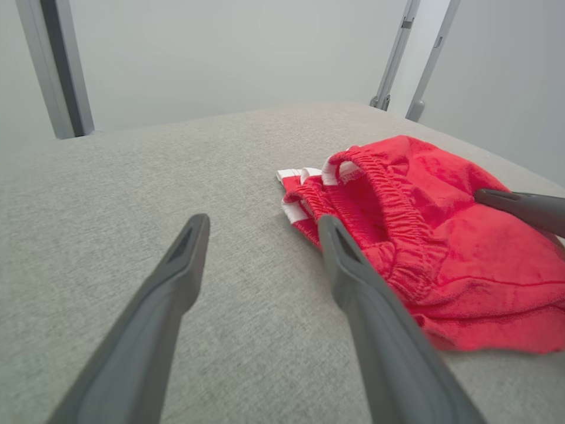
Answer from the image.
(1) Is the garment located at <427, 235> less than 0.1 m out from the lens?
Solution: nope
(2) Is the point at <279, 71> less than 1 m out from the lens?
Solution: yep
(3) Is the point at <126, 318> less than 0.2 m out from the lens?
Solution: yep
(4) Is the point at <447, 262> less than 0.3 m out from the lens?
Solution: yep
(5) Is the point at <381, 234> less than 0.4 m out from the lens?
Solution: yep
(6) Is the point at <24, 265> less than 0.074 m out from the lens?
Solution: nope
